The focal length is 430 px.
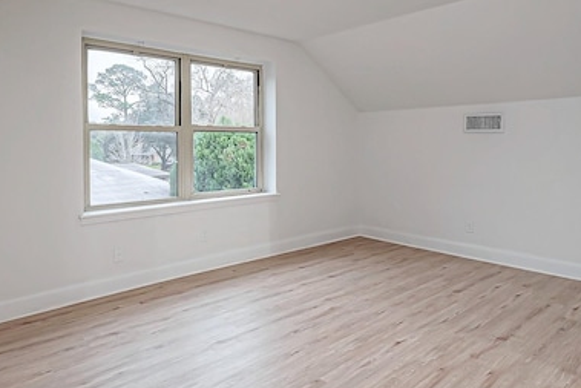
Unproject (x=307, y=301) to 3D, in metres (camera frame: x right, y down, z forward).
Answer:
(0.11, 0.80, 3.40)

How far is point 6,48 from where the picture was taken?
8.89ft

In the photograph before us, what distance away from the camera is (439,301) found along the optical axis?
3.50 metres

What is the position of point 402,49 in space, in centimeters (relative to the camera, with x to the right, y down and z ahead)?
(108, -141, 412)

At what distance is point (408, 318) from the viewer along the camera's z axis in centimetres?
316

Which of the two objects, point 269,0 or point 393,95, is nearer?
point 269,0

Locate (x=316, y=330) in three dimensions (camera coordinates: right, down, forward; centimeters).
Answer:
(16, 87, 292)

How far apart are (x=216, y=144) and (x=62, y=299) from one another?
1912mm

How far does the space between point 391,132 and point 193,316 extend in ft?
10.7

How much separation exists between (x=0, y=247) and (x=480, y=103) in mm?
4428

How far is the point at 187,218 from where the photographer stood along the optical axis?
153 inches

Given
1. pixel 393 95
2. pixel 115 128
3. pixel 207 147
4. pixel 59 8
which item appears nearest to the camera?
pixel 59 8

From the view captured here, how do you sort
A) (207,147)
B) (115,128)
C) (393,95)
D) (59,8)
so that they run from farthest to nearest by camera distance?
(393,95), (207,147), (115,128), (59,8)

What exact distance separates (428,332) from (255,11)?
273 centimetres

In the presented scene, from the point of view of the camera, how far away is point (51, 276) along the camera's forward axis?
3095mm

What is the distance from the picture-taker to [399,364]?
255 centimetres

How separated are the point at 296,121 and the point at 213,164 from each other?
1.12 m

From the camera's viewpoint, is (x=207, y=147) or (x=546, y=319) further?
(x=207, y=147)

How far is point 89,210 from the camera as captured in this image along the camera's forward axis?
3.35m

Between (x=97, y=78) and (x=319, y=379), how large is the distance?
2.72 metres

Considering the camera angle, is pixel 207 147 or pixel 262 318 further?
pixel 207 147

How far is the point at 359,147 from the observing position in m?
5.54

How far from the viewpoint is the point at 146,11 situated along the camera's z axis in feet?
11.0
